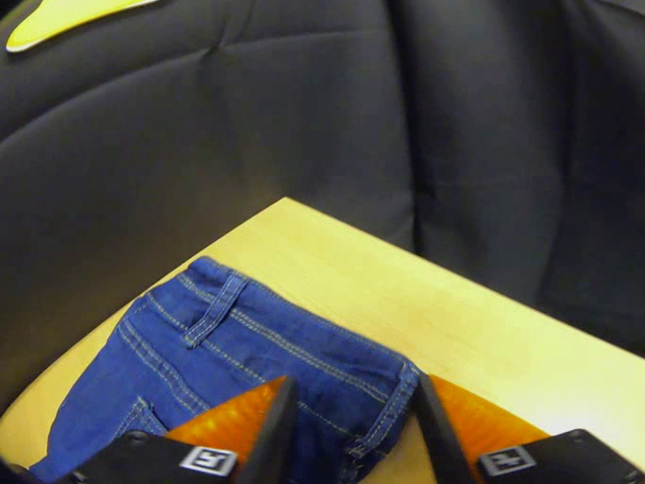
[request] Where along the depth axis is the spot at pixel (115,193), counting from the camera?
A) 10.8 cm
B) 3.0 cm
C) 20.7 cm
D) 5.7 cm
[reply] C
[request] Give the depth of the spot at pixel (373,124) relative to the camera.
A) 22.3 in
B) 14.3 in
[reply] B
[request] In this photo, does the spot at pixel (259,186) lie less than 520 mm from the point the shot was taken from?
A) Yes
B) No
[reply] A
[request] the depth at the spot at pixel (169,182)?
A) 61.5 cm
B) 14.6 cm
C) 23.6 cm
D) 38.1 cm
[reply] C
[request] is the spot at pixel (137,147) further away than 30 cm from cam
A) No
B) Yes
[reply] A
